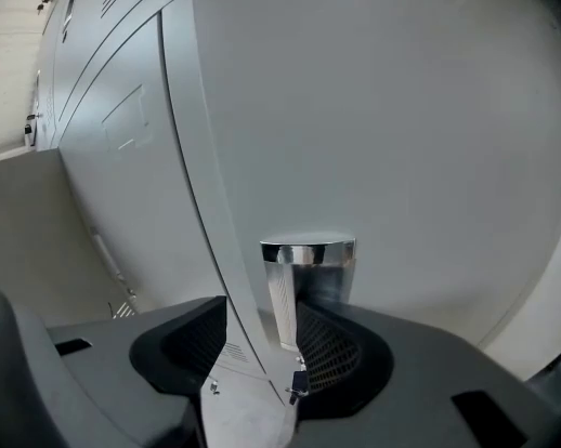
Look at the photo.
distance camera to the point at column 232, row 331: 155 mm
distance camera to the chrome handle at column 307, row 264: 89 mm
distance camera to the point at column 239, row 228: 91 mm
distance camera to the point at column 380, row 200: 67 mm
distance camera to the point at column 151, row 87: 60 mm
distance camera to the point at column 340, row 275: 98 mm
